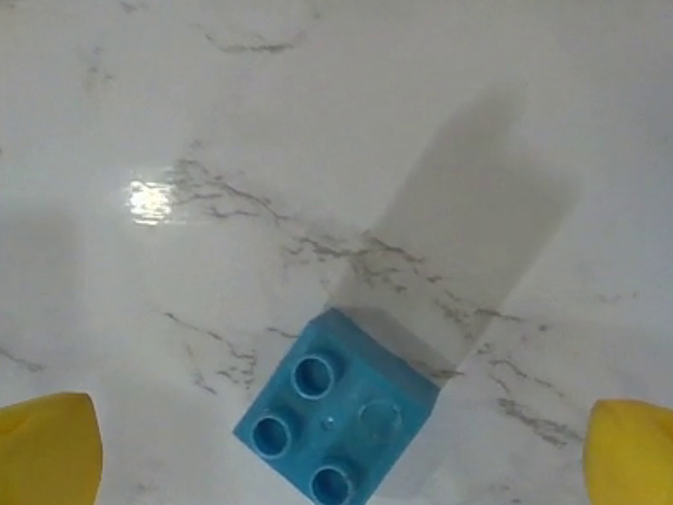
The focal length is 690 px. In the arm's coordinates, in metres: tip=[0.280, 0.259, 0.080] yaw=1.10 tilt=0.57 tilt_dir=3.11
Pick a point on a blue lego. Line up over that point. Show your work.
Blue lego: pixel (345, 406)
Going straight down, the gripper lands at: (421, 347)
Gap right in the picture: about -0.013 m
Gap up in the picture: about -0.010 m
Picture right, in the arm's axes = (cos(yaw), sin(yaw)) = (cos(1.10), sin(1.10)) = (0.454, 0.891)
Picture up, in the arm's axes = (-sin(yaw), cos(yaw)) = (-0.891, 0.454)
Move = gap right * picture right + gap up * picture up = -0.013 * (0.454, 0.891) + (-0.010) * (-0.891, 0.454) = (0.003, -0.016) m
New position = tip + move = (0.280, 0.259) + (0.003, -0.016) = (0.283, 0.243) m
Length of the move = sqrt(0.003^2 + (-0.016)^2) = 0.016 m
Lined up already (within 0.02 m)? 0.016 < 0.02, so yes
